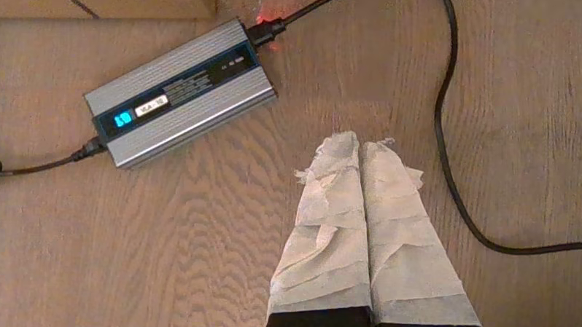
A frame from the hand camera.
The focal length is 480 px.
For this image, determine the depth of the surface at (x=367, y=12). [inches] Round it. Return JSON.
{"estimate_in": 24}
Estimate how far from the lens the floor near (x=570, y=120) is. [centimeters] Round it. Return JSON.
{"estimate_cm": 58}
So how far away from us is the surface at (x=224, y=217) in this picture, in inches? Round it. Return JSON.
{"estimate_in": 24}
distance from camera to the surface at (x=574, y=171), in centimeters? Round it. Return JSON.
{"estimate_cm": 58}
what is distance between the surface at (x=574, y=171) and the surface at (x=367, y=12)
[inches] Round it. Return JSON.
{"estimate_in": 13}
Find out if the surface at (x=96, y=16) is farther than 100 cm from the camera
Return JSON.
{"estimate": false}
